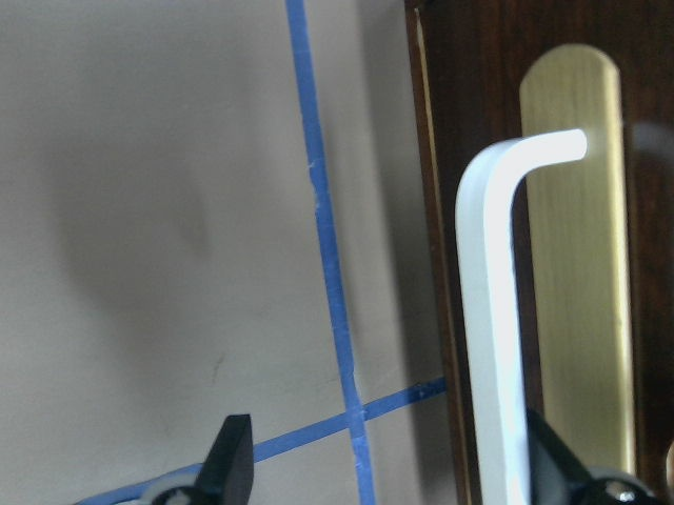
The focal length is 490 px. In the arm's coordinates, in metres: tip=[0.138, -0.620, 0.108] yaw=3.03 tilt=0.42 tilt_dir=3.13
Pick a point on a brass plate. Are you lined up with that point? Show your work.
Brass plate: at (570, 89)
Spot straight below the gripper: (280, 348)
Offset right in the picture ≈ 0.062 m
Offset up in the picture ≈ 0.110 m
Picture right, in the arm's axes = (cos(yaw), sin(yaw)) = (cos(3.03), sin(3.03)) = (-0.994, 0.111)
Picture up, in the arm's axes = (-sin(yaw), cos(yaw)) = (-0.111, -0.994)
Move = offset right × picture right + offset up × picture up = 0.062 × (-0.994, 0.111) + 0.110 × (-0.111, -0.994) = (-0.074, -0.102) m
Target = tip + move = (0.138, -0.620) + (-0.074, -0.102) = (0.064, -0.722) m
Distance to move = √((-0.074)² + (-0.102)²) = 0.126 m
Lined up (within 0.02 m)? 0.126 ≥ 0.02, so no
